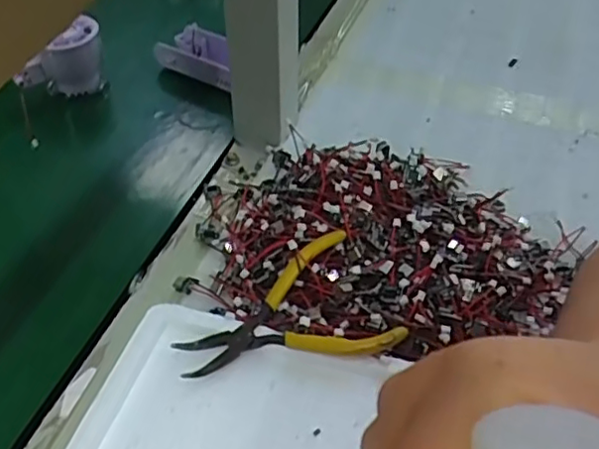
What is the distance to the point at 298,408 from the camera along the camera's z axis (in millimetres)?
325

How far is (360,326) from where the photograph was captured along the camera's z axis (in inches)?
13.95

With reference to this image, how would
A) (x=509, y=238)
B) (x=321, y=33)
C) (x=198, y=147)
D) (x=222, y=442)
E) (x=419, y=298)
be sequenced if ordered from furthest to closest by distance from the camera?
(x=321, y=33)
(x=198, y=147)
(x=509, y=238)
(x=419, y=298)
(x=222, y=442)

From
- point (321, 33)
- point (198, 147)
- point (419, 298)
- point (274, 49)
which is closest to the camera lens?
point (419, 298)

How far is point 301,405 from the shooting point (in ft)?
1.071

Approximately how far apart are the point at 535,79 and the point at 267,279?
553 millimetres

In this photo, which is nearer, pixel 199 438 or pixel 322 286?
pixel 199 438

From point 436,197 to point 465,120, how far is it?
149mm

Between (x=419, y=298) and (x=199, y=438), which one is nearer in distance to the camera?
(x=199, y=438)

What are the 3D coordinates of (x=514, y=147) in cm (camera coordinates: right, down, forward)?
(16.6, -6.0, 48.8)

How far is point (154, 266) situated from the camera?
419 mm

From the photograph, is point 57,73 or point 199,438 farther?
point 57,73

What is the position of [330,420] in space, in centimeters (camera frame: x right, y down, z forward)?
(1.6, 9.8, 32.0)

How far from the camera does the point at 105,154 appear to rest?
0.609 meters

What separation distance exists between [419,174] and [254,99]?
145mm

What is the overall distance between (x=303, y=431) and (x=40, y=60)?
0.394 meters

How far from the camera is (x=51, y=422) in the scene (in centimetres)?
34.0

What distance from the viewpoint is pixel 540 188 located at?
1.520 feet

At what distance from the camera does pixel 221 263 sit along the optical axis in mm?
404

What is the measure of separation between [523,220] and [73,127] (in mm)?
400

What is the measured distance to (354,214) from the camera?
380mm

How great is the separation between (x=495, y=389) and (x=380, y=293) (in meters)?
0.235

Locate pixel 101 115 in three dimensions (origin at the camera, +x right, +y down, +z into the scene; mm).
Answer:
(-180, -99, 591)
